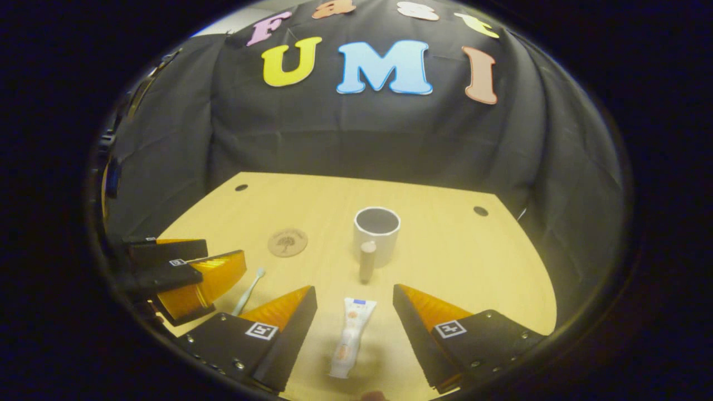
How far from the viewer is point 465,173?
57.7 cm

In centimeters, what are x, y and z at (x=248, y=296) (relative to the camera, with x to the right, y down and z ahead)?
(-18.7, 17.7, 22.7)

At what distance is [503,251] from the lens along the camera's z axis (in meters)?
0.31

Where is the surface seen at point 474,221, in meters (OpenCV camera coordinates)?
(0.319, 0.049, 0.411)

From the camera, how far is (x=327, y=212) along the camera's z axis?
0.46 meters

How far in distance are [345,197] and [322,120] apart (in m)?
0.36

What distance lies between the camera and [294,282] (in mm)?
272

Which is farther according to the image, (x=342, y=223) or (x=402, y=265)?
(x=342, y=223)

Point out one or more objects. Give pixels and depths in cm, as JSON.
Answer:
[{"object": "toothpaste", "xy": [350, 337], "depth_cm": 17.8}]

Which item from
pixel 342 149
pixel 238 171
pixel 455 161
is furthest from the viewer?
pixel 238 171

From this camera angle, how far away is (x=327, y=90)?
1.746ft

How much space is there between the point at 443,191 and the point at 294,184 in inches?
20.39

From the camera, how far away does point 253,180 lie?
2.094 ft

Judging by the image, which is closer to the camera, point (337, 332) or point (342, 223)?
point (337, 332)

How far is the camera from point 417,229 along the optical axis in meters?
0.39

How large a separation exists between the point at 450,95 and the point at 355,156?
442 mm

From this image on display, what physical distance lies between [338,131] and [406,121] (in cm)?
25.2

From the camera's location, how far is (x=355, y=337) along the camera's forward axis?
178 mm
